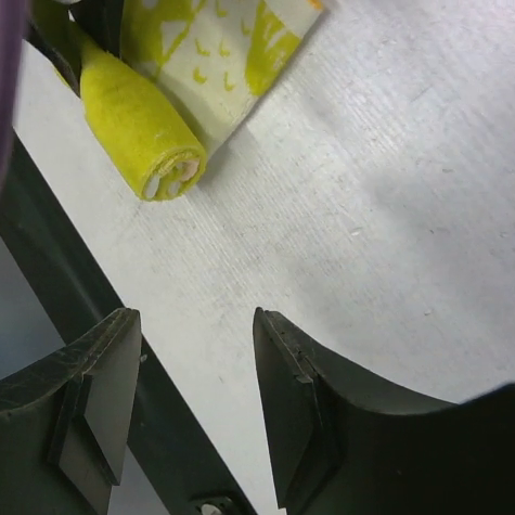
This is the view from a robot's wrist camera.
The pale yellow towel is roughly 4.7 centimeters across.
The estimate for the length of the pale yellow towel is 11.1 centimeters.
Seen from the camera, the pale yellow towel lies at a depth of 23.8 centimeters.
